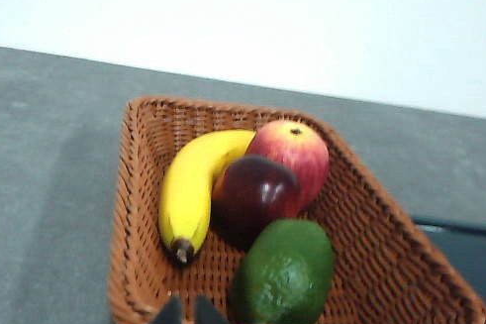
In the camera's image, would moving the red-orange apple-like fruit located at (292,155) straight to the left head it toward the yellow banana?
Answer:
Yes
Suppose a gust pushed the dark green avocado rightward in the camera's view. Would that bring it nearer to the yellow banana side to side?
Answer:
No
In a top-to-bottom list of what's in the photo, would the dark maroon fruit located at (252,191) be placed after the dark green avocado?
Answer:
No
